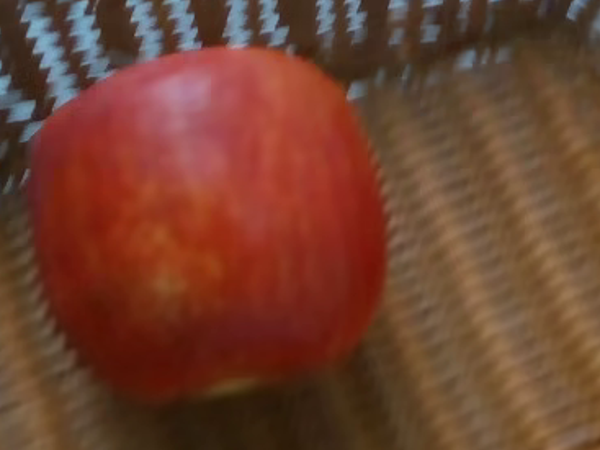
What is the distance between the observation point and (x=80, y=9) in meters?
0.225

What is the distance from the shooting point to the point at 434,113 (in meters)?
0.280

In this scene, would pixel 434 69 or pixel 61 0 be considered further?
pixel 434 69

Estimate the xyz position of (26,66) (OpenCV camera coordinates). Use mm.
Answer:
(-63, -37, 234)

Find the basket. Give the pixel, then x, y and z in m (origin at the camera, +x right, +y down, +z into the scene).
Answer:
(577, 347), at (0.074, 0.033, 0.265)

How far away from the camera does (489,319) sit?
0.870 feet

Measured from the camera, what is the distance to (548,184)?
10.95 inches

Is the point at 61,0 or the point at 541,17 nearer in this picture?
the point at 61,0

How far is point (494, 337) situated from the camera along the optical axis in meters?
0.264

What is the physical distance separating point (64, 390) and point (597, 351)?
139 mm

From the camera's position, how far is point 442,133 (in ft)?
0.915

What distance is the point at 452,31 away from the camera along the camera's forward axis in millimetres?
282

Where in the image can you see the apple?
[210,220]

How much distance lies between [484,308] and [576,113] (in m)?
0.065

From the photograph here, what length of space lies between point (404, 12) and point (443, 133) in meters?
0.035

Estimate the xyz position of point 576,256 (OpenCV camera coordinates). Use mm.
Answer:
(76, 9, 273)

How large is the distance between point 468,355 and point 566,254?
0.041 metres

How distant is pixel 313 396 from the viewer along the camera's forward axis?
0.254 metres
